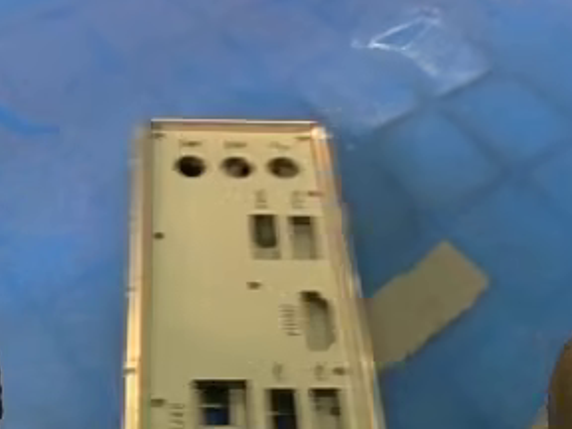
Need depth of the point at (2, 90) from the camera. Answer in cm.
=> about 24.3 centimetres
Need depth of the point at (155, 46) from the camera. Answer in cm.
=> about 26.3 centimetres
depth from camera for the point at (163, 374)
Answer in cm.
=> about 17.3 centimetres
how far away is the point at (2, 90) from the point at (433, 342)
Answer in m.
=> about 0.137 metres
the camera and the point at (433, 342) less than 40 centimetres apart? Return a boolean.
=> true
